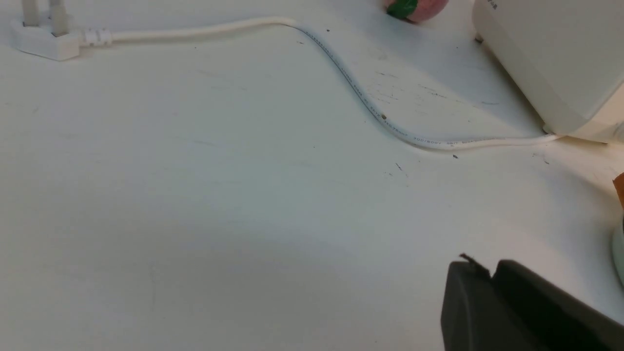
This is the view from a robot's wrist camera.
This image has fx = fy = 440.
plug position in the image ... (x=44, y=39)
